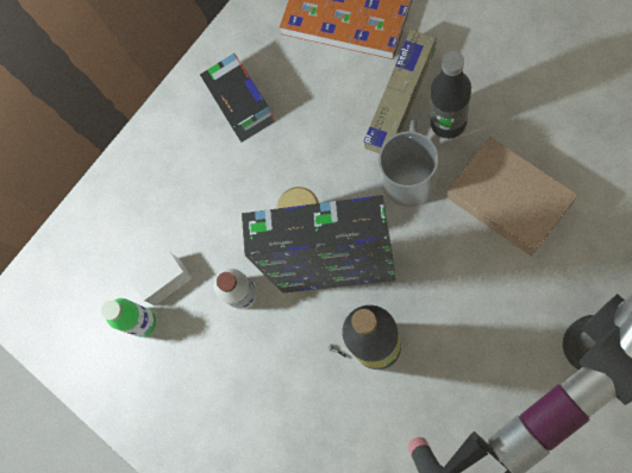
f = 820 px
what is distance of point (176,315) to the camera
Answer: 1.36 m.
How far away from the viewer does the book at (348,7) sit?
Answer: 1.42 m.
Estimate the camera's range to the box at (237,98).
Answer: 1.36 m.
How far does the bottle at (129,316) lie from the point of view of this shot?
Answer: 1.25 m.
Estimate how far from the lens point (546,228) is.
Answer: 1.27 m.
Find the distance between point (287,29) and the camera.
Answer: 1.42 m.
